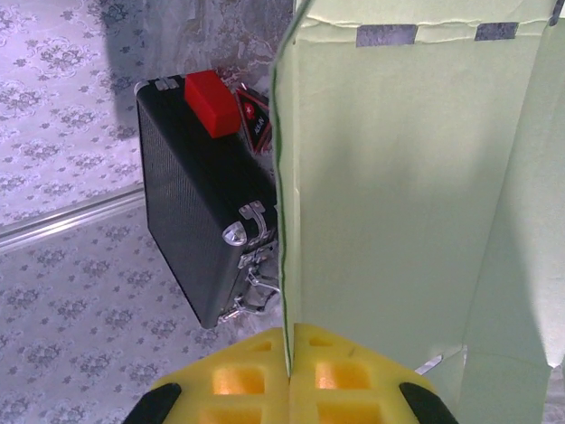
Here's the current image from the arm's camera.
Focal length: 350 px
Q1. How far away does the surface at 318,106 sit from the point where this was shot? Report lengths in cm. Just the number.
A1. 12.9

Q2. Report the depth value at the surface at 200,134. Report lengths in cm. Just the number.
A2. 33.6

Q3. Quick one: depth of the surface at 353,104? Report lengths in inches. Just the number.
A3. 5.3

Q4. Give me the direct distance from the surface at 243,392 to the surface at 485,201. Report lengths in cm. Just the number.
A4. 13.7

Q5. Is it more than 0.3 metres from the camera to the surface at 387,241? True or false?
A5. False

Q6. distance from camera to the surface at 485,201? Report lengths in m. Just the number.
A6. 0.157

